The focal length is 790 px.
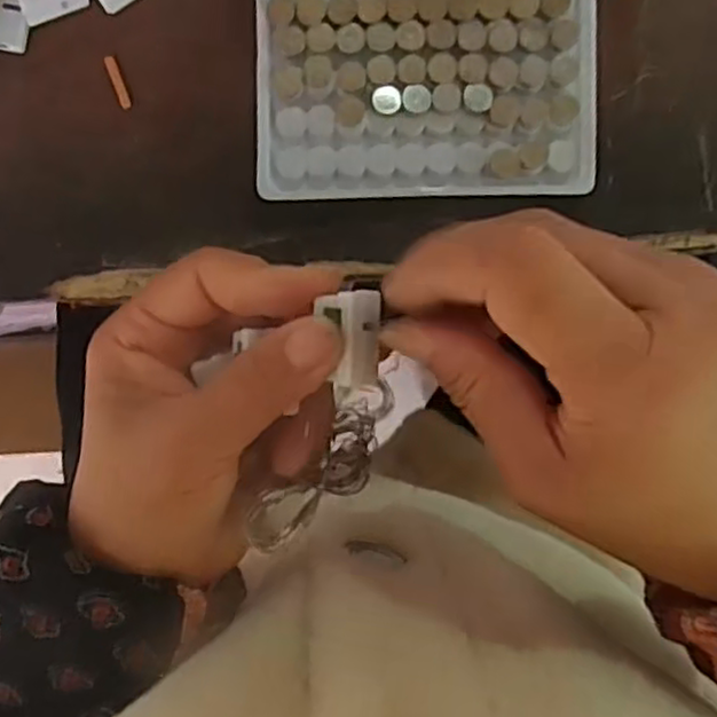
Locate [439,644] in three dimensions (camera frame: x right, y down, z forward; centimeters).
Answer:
(2.2, 8.6, 24.7)

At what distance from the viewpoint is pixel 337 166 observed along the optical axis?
12.41 inches

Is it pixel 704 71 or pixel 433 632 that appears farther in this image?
pixel 704 71

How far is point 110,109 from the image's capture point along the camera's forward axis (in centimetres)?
31.5

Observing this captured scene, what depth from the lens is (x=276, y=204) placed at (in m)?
0.316

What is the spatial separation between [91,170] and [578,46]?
0.199 meters

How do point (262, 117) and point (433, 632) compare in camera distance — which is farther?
point (262, 117)

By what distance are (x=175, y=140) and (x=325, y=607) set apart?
0.191m

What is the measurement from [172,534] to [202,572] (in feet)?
0.084

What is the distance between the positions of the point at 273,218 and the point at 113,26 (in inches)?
4.07

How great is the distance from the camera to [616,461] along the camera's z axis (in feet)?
0.639

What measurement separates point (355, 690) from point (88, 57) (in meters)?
0.259

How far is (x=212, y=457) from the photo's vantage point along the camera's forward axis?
0.229 m

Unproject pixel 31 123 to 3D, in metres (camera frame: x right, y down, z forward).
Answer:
(-0.137, -0.099, 0.312)

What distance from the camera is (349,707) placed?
0.225 m

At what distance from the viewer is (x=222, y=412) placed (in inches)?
8.94

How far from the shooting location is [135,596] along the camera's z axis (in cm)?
24.4

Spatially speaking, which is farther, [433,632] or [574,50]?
[574,50]

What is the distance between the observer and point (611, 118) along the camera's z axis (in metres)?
0.329

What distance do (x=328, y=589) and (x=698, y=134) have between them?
0.227 metres

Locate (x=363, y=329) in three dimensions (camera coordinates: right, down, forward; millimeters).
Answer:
(0, -9, 231)
